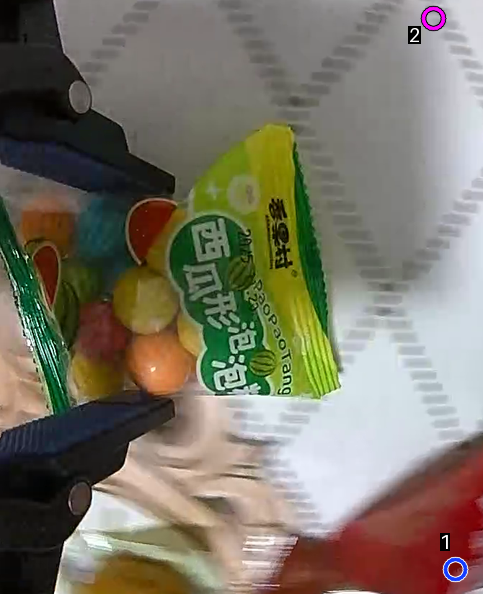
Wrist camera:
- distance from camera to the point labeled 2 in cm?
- About 11 centimetres.
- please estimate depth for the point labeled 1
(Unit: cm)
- Approximately 12 centimetres.
